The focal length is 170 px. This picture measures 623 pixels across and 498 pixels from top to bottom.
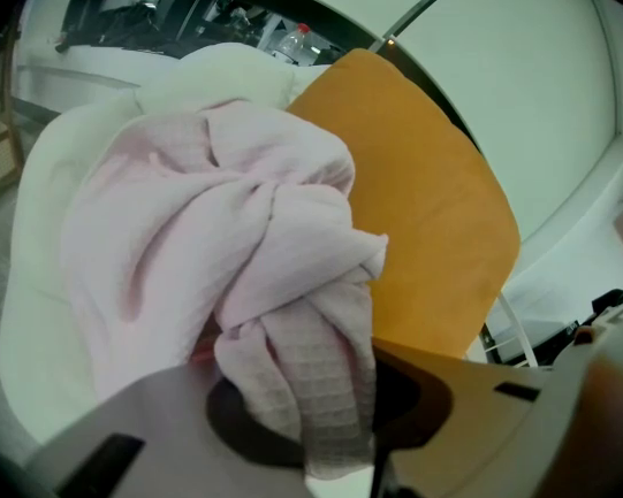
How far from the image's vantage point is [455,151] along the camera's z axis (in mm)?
164

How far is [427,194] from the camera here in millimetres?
161

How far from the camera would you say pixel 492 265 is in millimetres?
182

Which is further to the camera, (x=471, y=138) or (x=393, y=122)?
(x=471, y=138)

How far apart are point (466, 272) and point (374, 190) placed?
16.5 cm

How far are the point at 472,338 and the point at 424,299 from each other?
7.27 inches

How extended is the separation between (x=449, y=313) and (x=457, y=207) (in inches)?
5.51

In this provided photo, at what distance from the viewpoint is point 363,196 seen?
0.16 m

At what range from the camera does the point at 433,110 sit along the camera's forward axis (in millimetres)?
165

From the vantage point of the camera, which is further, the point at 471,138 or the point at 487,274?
the point at 471,138

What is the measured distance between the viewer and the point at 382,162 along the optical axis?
0.16 meters

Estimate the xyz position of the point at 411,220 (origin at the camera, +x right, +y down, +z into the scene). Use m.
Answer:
(0.104, -0.031, 0.163)

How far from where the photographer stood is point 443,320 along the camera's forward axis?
0.18m

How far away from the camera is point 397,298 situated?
0.17 meters

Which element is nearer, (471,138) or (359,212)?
(359,212)

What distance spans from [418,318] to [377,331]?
0.184 feet

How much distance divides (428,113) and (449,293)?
0.787ft

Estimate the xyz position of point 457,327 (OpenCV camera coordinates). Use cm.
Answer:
(21.4, 11.7, 19.1)

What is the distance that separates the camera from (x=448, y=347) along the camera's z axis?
0.20 meters

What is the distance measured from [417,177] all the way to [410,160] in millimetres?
21

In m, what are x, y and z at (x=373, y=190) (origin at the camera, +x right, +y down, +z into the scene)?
(0.060, -0.058, 0.159)
